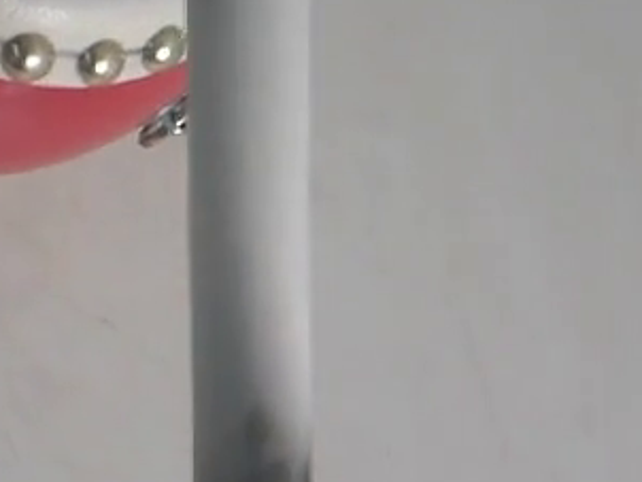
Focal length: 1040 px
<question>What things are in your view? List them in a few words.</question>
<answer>pale grey post, shiny beads, pinkish-red curved band, small metallic piece, grey surface</answer>
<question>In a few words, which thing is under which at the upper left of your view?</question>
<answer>pinkish-red curved band under shiny beads</answer>
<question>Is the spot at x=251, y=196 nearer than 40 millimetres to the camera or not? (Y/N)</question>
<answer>N.</answer>
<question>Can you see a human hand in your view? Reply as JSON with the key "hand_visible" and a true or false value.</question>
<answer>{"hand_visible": false}</answer>
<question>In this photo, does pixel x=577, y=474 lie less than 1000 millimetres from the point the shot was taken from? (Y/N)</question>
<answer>Y.</answer>
